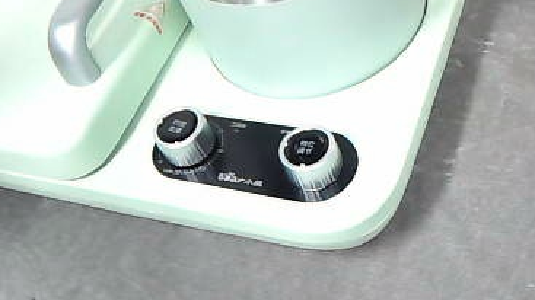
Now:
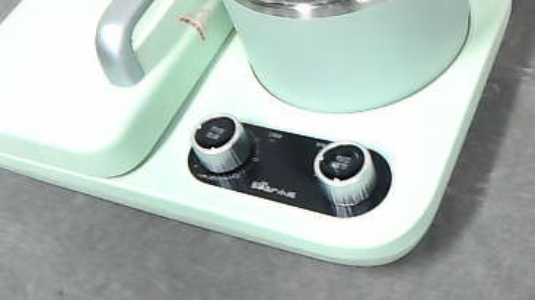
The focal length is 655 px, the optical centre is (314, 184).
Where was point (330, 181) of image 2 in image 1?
[296, 167]
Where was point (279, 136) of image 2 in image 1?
[242, 125]
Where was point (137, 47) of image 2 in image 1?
[92, 44]
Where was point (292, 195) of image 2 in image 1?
[259, 184]
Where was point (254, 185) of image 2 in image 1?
[220, 177]
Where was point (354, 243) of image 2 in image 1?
[325, 228]
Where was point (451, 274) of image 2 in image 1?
[423, 251]
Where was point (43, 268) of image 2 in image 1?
[14, 276]
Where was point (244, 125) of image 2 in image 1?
[206, 117]
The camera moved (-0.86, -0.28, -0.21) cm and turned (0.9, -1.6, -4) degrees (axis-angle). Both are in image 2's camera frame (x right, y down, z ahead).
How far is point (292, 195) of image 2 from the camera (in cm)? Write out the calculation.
In image 1: (259, 184)
Lens distortion: small
With the camera's turn undone = (259, 184) rotated by (-0.9, 1.6, 4) degrees = (277, 191)
Shift in x = 277 - 292 = -15 px
Pixels from centre = 277 - 314 = -37 px
Depth = (focal length · move right - pixels from centre · move ahead) / shift = (655 · (-0.86) - (-37) · (-0.21)) / (-15) = (-563.3 - 7.77) / (-15) = -571.07 / (-15) = 38.1 cm
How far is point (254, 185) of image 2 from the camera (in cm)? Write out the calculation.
In image 1: (220, 177)
Lens distortion: small
With the camera's turn undone = (220, 177) rotated by (-0.9, 1.6, 4) degrees = (239, 181)
Shift in x = 239 - 254 = -15 px
Pixels from centre = 239 - 314 = -75 px
Depth = (focal length · move right - pixels from centre · move ahead) / shift = (655 · (-0.86) - (-75) · (-0.21)) / (-15) = (-563.3 - 15.75) / (-15) = -579.05 / (-15) = 38.6 cm
